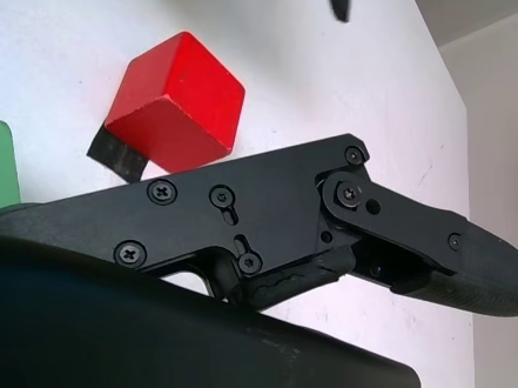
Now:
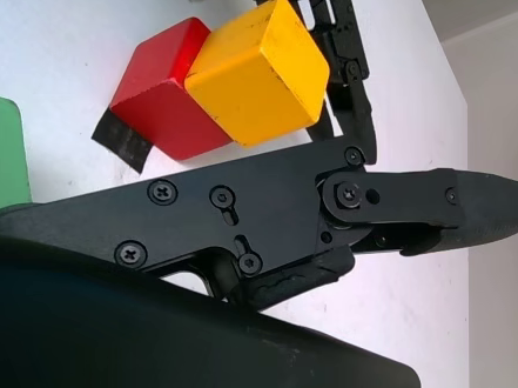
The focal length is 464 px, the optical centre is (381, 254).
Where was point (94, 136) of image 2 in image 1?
[89, 154]
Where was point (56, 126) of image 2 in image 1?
[51, 144]
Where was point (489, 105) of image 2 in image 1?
[488, 108]
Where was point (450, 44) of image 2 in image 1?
[447, 48]
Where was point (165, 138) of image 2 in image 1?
[160, 153]
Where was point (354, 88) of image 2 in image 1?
moved
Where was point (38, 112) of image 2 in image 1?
[32, 131]
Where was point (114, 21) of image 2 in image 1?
[107, 38]
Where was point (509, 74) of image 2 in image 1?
[507, 77]
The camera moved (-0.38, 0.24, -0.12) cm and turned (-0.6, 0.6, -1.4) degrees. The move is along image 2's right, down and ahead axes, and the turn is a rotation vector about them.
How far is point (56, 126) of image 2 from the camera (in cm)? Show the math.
Match in image 1: (51, 144)
Lens distortion: small
Corrected for the turn = (51, 144) rotated by (0.6, -0.6, 1.4) degrees = (46, 130)
Disparity in x = 46 - 56 = -10 px
Pixels from centre = 46 - 381 = -335 px
Depth = (focal length × move right - pixels from centre × move ahead) / disparity = (464 × (-0.38) - (-335) × (-0.12)) / (-10) = (-176.32 - 40.2) / (-10) = -216.52 / (-10) = 21.7 cm
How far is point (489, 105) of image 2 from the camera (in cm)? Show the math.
Match in image 1: (488, 108)
Lens distortion: small
Corrected for the turn = (488, 108) rotated by (0.6, -0.6, 1.4) degrees = (487, 106)
Disparity in x = 487 - 489 = -2 px, too small to triangulate
Estimated depth ≈ 118.0 cm
